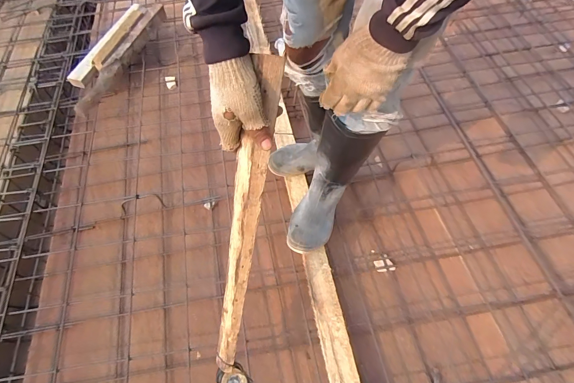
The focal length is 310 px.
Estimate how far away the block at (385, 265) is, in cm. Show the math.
Opposite edges: (373, 265), (394, 265)
Physical size: about 5.9 cm
Size in pixels = 394 - 373 = 21 px
Depth = focal length * physical size / size in pixels = 310 * 5.9 / 21 = 87.1 cm
